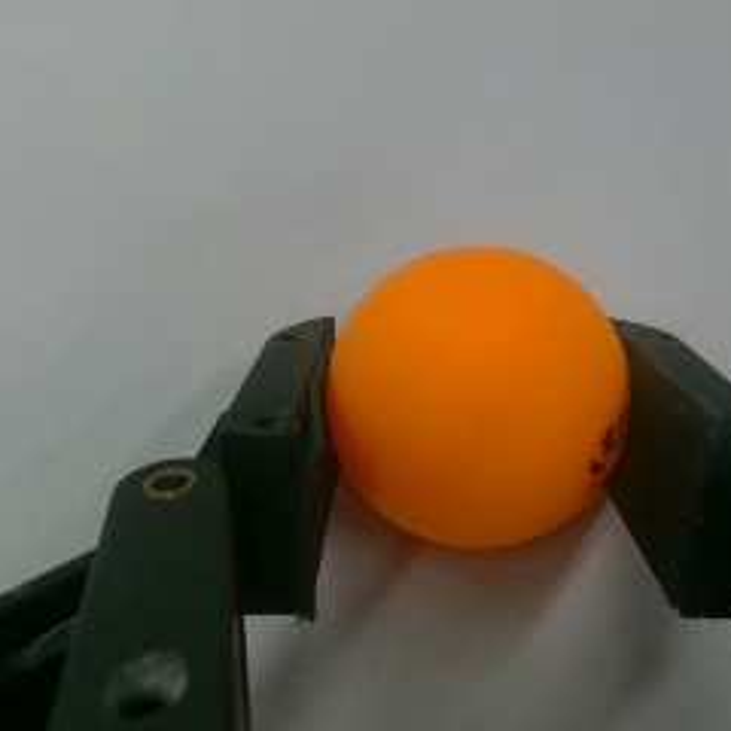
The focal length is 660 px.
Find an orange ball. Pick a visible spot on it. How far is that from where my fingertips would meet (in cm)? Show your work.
Where the fingertips would meet: pixel (458, 377), depth ≈ 11.2 cm
Orange ball: pixel (491, 385), depth ≈ 7.8 cm
Ahead = object depth - fingertip depth = 7.8 - 11.2 = -3.4 cm
Right of the fingertips ≈ 0.1 cm
Down from the fingertips ≈ 0.0 cm
Total distance = √(ahead² + right² + down²) = √((-3.4)² + 0.1² + 0.0²) = 3.4 cm
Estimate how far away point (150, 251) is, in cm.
13.0
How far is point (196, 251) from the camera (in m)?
0.130
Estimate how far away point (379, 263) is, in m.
0.129
